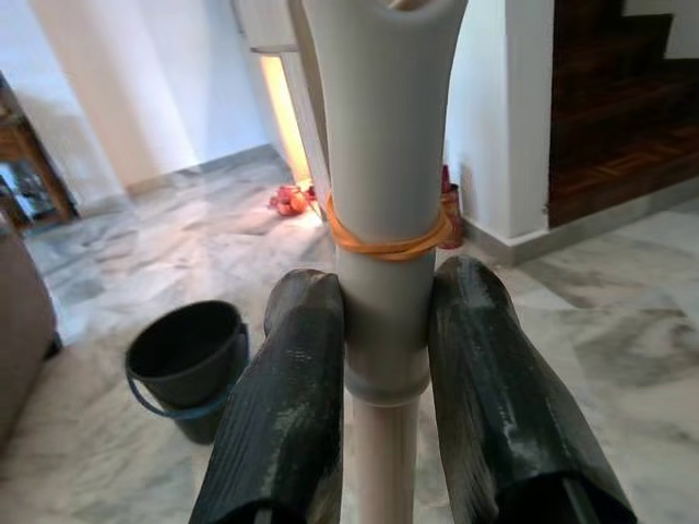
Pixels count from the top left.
For the log: distance between the spot at (431, 120) and the pale handle at (384, 311)? (Unit: centimeters) Answer in a sentence.
Answer: I'd say 3.7 centimeters.
For the log: distance between the spot at (678, 503) and the spot at (391, 243)? (Unit: centimeters) Answer in a sentence.
Answer: I'd say 105.8 centimeters.
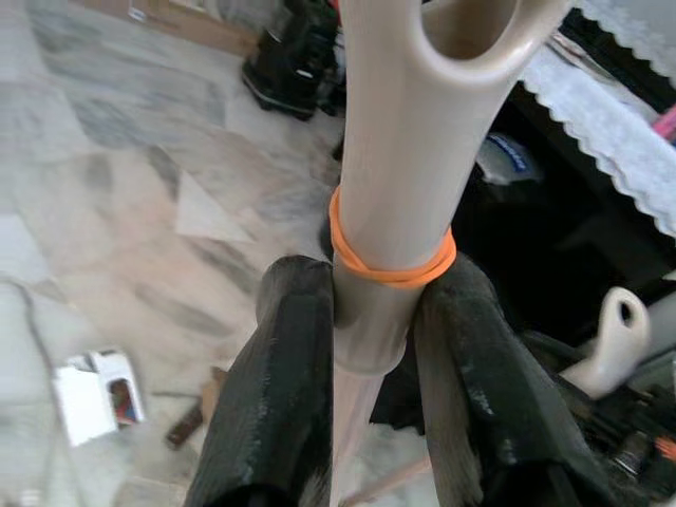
For the log: distance between the spot at (419, 274) and the handle at (395, 190)? (Unit: centimeters) Answer in a sentence.
Answer: I'd say 2.0 centimeters.
For the log: distance between the spot at (129, 252) and the spot at (653, 110)? (Unit: centimeters) Answer in a sentence.
Answer: I'd say 142.5 centimeters.
